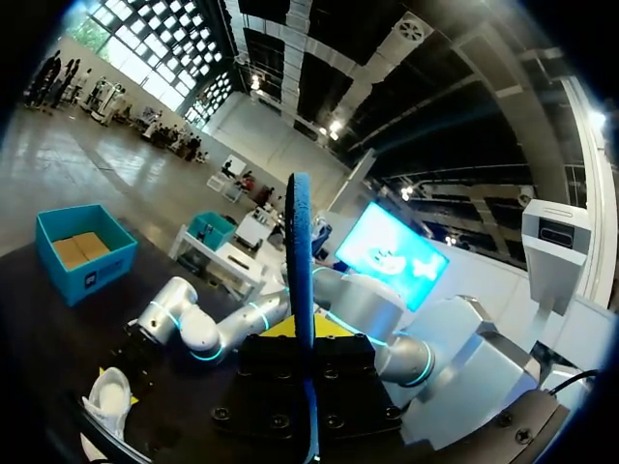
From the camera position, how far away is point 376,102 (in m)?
5.007

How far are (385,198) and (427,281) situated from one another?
724.5cm

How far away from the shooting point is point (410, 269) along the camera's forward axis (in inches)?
69.36

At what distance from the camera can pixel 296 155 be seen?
26.674 feet

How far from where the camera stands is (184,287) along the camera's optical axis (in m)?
0.455

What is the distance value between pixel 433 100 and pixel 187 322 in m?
5.906

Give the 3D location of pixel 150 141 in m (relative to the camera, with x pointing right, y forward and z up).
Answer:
(-6.002, 5.423, 3.629)

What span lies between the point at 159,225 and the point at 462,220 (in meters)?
8.857

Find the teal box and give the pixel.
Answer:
(82, 253)

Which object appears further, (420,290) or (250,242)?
(250,242)

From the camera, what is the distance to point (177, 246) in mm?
1385

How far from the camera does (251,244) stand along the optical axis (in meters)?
3.946

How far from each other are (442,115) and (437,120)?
0.796 ft

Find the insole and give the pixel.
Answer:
(301, 243)

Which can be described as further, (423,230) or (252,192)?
(423,230)

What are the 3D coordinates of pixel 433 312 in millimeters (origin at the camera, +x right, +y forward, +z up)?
(331, 438, -200)

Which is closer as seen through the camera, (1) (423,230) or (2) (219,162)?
(2) (219,162)

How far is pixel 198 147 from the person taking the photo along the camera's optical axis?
7.067 metres

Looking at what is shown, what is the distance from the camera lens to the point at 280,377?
0.066 m
